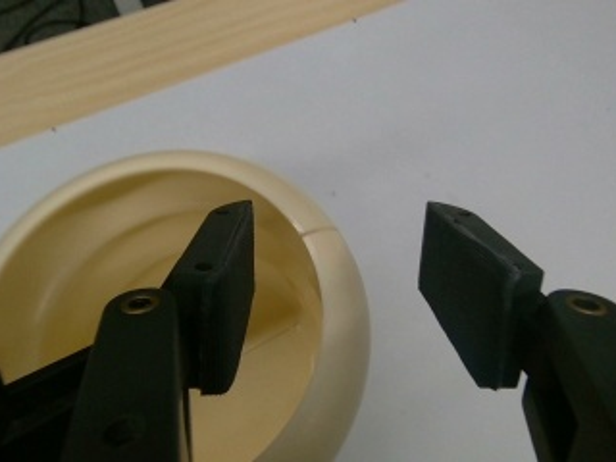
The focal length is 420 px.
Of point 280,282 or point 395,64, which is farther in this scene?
point 395,64

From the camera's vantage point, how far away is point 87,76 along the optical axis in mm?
282

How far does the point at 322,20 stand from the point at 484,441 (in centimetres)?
28.4

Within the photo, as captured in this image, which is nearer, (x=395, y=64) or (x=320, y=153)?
(x=320, y=153)

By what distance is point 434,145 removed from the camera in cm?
23.8

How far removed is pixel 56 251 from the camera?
15.2cm

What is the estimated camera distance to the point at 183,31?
11.86 inches

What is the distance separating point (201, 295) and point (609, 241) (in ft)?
0.740

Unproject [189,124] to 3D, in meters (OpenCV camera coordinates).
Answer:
(-0.068, -0.061, 0.241)

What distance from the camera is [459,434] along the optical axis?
17.5 centimetres

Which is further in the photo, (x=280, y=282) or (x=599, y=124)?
(x=599, y=124)

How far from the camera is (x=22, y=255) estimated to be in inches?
5.64

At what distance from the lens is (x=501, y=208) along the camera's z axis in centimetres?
22.2

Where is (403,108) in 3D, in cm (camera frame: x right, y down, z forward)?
(5.7, -7.3, 24.9)

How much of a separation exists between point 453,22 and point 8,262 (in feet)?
0.947

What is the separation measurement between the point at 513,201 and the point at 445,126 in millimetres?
58

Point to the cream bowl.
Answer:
(328,289)

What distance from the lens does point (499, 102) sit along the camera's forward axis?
25.3 cm
